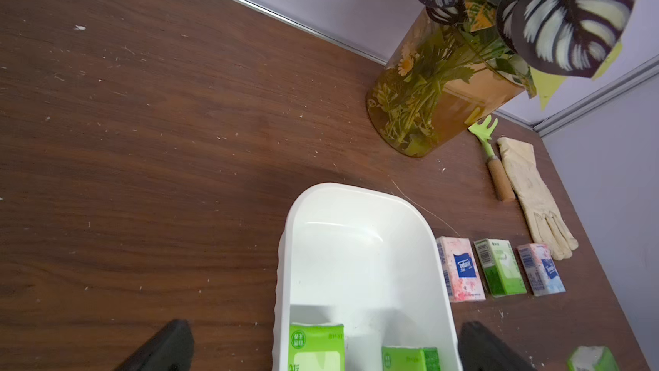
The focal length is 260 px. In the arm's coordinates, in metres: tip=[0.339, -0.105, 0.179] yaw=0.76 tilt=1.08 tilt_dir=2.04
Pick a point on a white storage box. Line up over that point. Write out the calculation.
White storage box: at (360, 275)
Spot straight below the gripper: (242, 337)
Error right in the image ≈ 0.119 m
Error up in the image ≈ 0.057 m
Image right, in the arm's axes = (cos(yaw), sin(yaw)) = (cos(0.76), sin(0.76)) = (0.725, 0.689)
Image up, in the arm's axes = (-sin(yaw), cos(yaw)) = (-0.689, 0.725)
Move = error right × image right + error up × image up = 0.119 × (0.725, 0.689) + 0.057 × (-0.689, 0.725) = (0.047, 0.123) m
Goal = tip + move = (0.339, -0.105) + (0.047, 0.123) = (0.386, 0.018) m
Length of the move = √(0.047² + 0.123²) = 0.132 m
Lined up before the move (within 0.02 m)? 0.132 ≥ 0.02, so no
